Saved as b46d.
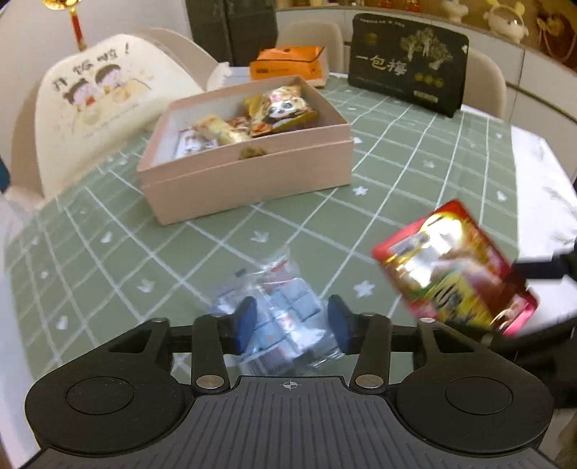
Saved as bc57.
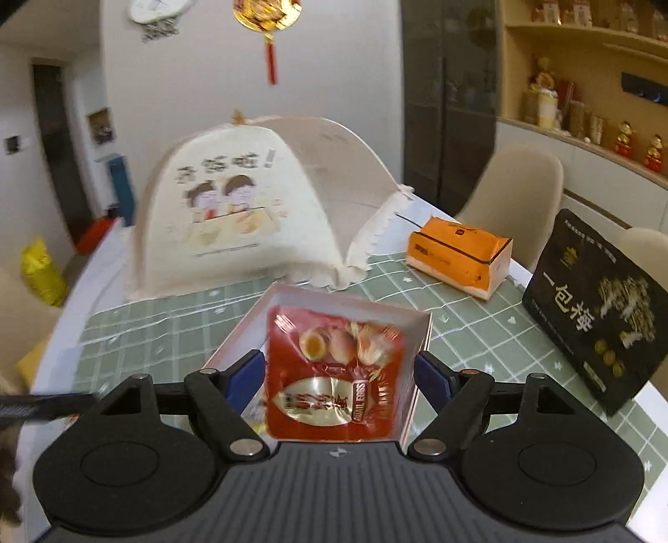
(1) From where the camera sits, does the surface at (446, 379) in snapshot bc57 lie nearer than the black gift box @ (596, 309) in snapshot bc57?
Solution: yep
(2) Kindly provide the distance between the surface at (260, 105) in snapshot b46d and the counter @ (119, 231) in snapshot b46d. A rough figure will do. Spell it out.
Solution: twenty-four centimetres
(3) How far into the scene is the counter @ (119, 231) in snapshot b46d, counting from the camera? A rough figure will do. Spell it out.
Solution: twenty-six centimetres
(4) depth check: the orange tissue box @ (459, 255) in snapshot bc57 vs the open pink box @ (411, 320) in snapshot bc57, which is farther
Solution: the orange tissue box
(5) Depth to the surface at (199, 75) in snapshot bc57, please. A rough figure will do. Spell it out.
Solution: one hundred thirty-five centimetres
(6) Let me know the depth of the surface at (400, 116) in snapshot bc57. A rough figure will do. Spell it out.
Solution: one hundred eighty-three centimetres
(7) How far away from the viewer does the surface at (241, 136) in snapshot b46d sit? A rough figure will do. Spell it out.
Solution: twenty-nine centimetres
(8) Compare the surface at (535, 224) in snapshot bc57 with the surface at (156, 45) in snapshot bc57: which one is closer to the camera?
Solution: the surface at (535, 224) in snapshot bc57
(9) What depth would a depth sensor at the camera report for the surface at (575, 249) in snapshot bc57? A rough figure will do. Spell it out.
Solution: thirty-one centimetres
